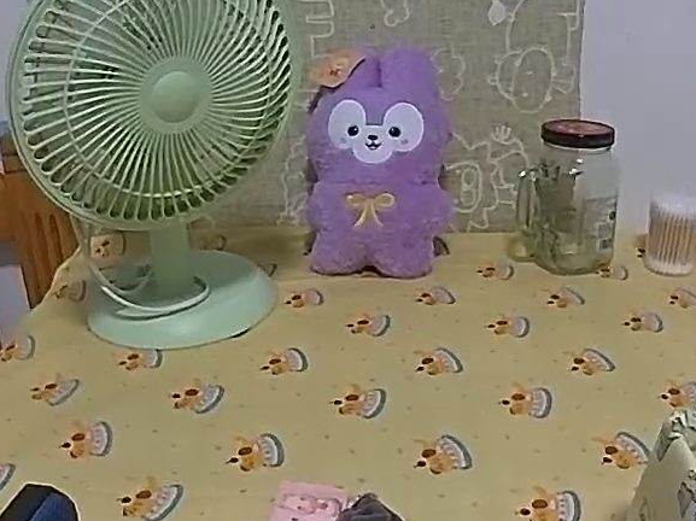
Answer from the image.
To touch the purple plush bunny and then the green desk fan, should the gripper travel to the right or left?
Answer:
Left.
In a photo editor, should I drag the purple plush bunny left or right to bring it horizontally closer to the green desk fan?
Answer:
Left.
